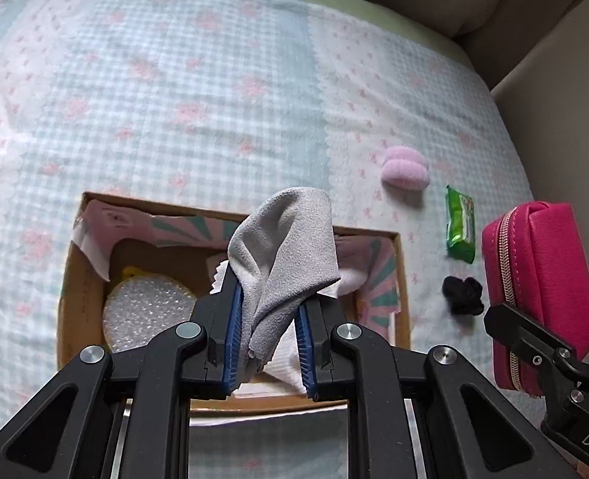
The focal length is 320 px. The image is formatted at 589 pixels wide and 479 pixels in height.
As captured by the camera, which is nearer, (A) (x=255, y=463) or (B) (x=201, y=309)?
(B) (x=201, y=309)

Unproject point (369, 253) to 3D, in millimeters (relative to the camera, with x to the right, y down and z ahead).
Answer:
(88, 17, 367)

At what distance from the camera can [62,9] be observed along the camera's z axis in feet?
1.138

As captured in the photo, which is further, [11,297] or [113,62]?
[113,62]

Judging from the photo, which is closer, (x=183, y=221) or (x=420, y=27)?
(x=183, y=221)

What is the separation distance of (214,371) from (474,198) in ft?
1.900

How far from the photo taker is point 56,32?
337mm

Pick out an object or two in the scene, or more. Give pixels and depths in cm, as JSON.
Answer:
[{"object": "round glittery sponge", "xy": [145, 313], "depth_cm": 29.2}, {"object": "grey cloth", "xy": [284, 257], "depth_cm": 10.2}, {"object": "cardboard box", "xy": [84, 288], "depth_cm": 23.8}, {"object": "bed", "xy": [166, 82], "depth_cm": 38.4}]

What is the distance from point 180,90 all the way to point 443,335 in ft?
1.718

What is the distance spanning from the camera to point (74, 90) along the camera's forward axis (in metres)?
0.335

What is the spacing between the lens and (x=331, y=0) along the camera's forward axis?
55.6 cm

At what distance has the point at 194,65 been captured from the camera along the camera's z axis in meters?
0.407

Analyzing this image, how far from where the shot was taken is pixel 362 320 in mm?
368

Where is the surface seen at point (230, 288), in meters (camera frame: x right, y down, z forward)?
(-0.021, 0.016, 0.103)

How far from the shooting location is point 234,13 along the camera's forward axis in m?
0.453

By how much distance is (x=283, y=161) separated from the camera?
0.416 meters

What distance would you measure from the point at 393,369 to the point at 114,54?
522 mm

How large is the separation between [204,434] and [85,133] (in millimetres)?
396
